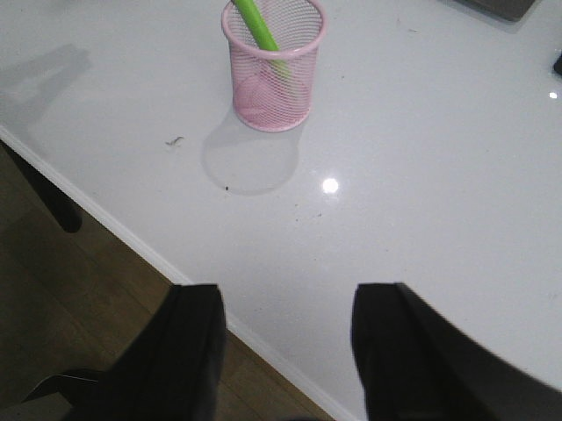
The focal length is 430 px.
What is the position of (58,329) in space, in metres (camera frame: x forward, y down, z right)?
(1.052, 0.311, -0.530)

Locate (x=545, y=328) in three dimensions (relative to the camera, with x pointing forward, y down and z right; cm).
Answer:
(34.0, 10.0, 20.9)

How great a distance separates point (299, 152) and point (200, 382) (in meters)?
0.350

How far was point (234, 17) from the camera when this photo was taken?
14.76 inches

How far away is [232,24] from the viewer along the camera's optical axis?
0.370m

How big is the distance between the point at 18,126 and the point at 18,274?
849 millimetres

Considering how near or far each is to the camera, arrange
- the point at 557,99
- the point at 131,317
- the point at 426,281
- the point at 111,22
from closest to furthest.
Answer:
the point at 426,281
the point at 557,99
the point at 111,22
the point at 131,317

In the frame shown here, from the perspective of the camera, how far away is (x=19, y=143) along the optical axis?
1.362ft

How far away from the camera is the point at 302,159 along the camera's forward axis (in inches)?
16.36

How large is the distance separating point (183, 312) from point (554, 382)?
13.12 inches

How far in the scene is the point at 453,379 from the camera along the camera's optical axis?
76mm

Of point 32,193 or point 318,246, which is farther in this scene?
point 32,193

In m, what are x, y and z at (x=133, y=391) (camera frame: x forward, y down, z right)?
(0.076, 0.034, -0.025)

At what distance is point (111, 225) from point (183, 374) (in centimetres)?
32.2

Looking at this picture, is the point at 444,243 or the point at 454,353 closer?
the point at 454,353

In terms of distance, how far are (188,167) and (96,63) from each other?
0.572 feet

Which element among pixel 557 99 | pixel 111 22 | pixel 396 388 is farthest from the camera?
pixel 111 22

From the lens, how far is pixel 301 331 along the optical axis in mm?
333

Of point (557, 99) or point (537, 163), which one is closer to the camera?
point (537, 163)

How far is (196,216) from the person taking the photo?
1.250 ft

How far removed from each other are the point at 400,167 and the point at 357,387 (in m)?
0.203

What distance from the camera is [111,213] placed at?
380 millimetres

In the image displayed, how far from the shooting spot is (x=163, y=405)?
7.3cm
